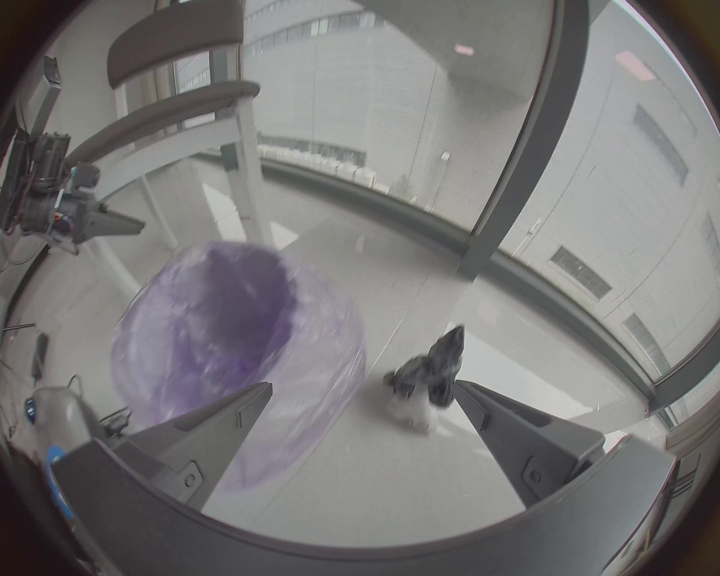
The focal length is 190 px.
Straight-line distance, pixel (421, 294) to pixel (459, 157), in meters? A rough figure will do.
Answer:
About 0.45 m apart.
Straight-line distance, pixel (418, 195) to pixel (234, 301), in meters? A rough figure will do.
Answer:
About 0.69 m apart.
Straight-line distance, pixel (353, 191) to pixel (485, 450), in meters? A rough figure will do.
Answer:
About 0.91 m apart.
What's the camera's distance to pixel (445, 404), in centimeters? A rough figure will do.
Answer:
Estimated at 23 cm.
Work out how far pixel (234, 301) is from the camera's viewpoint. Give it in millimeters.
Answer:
About 251 mm from the camera.
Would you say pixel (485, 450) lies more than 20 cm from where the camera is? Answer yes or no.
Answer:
yes
